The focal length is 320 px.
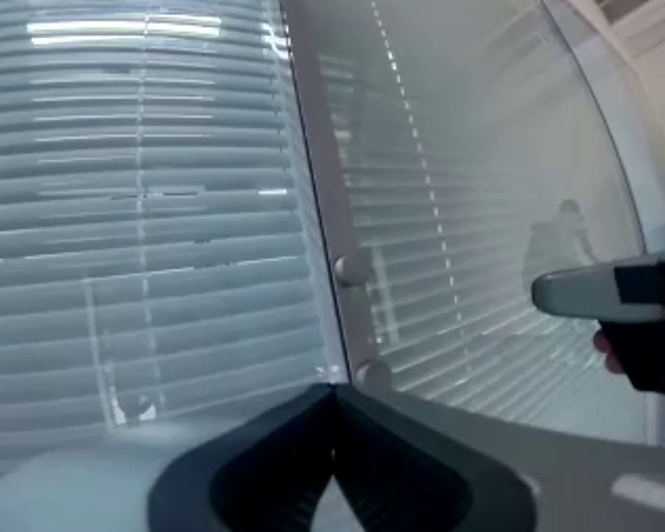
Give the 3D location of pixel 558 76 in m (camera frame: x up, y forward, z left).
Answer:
(0.449, 0.592, -0.553)

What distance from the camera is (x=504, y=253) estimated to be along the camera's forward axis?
36.1cm

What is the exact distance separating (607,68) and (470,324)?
1.471 m

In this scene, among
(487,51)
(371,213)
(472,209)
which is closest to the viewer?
(371,213)

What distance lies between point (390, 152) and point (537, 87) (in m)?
0.477

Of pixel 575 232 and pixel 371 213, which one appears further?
pixel 575 232

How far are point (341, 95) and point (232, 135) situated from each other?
128mm

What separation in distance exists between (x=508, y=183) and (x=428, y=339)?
0.263 metres

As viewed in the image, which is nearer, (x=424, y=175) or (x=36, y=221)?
(x=36, y=221)

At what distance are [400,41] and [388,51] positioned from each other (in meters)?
0.043

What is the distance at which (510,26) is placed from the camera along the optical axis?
1.751 ft

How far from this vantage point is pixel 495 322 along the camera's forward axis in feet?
1.098

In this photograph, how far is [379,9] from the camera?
1.148 feet

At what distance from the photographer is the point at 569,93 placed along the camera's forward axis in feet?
1.971

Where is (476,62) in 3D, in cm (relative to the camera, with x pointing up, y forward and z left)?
(33.0, 42.9, -23.7)

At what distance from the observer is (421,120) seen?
1.130 feet

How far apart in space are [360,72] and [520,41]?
0.528 meters

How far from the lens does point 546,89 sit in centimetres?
53.5

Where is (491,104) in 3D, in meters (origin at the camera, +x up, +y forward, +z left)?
(0.247, 0.422, -0.247)

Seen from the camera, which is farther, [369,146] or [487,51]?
[487,51]

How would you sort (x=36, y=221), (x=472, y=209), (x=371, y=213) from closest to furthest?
1. (x=36, y=221)
2. (x=371, y=213)
3. (x=472, y=209)

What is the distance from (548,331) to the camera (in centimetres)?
38.5

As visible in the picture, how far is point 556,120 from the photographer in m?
0.523
